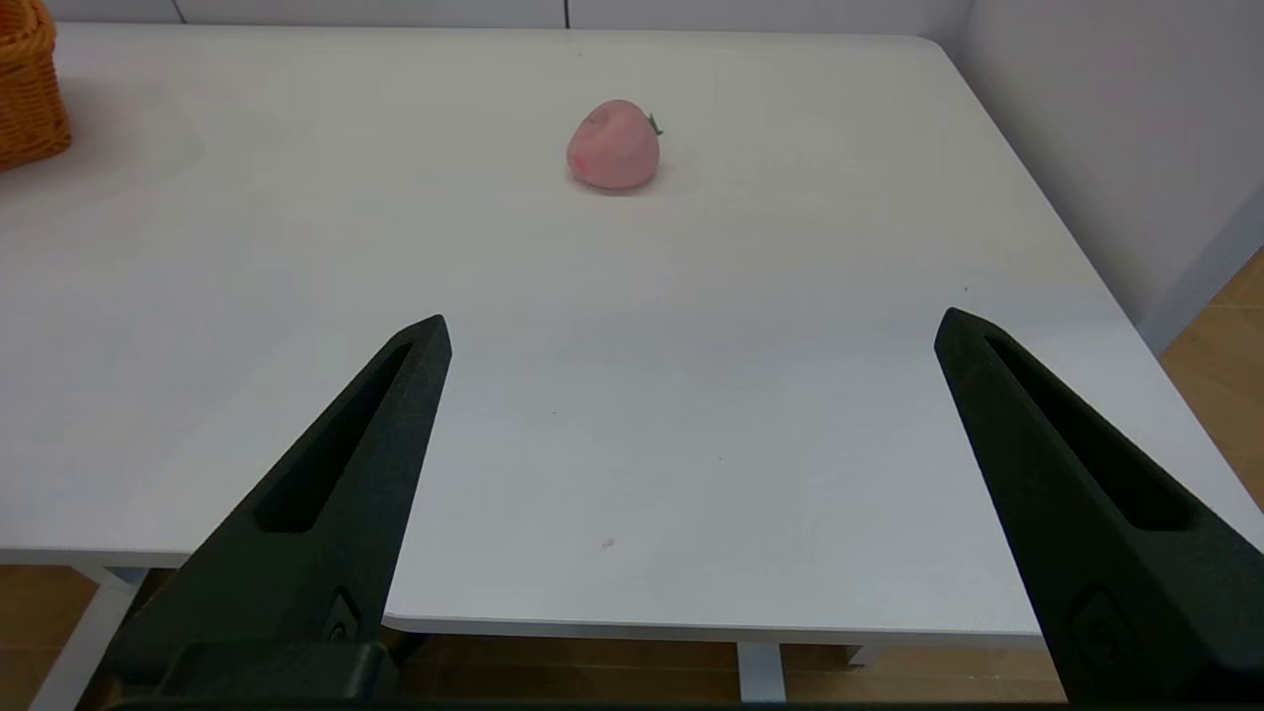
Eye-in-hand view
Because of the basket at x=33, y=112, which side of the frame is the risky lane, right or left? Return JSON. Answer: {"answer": "left"}
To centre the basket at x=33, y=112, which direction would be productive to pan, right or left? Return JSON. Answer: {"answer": "left"}
